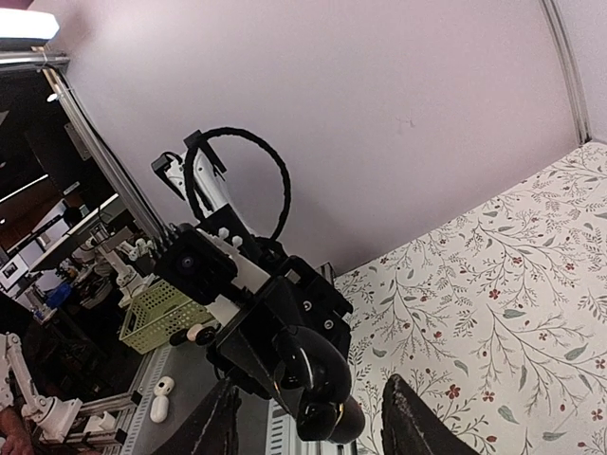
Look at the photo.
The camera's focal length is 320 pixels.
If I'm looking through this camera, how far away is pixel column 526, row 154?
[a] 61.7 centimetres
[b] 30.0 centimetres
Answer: a
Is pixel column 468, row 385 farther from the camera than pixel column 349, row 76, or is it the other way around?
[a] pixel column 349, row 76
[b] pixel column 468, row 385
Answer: a
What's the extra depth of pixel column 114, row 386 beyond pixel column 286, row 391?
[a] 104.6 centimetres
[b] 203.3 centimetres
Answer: b
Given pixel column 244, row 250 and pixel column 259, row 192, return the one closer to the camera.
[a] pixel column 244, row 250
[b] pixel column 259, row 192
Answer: a
